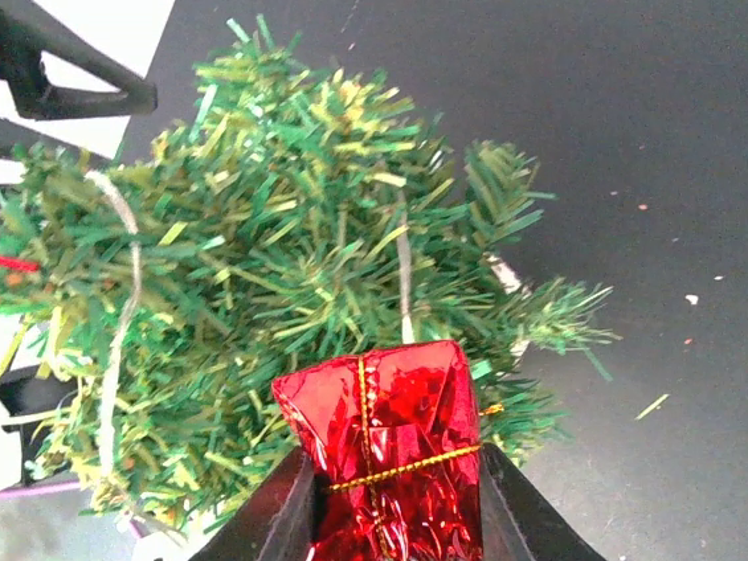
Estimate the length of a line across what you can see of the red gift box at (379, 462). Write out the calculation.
Physical span ~ 2.6 cm
Opposite edges: (317, 473), (478, 447)
Span in the image = sqrt((478 - 317)**2 + (473 - 447)**2) = 163 px
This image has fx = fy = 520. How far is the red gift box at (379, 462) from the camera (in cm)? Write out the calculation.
Distance from the camera = focal length * physical span / span in the image = 520 * 2.6 / 163 = 8.3 cm
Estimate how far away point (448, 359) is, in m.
0.085
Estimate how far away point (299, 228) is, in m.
0.146
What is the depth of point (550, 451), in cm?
33.0
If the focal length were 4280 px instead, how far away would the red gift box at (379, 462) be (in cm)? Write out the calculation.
Distance from the camera = focal length * physical span / span in the image = 4280 * 2.6 / 163 = 68.3 cm
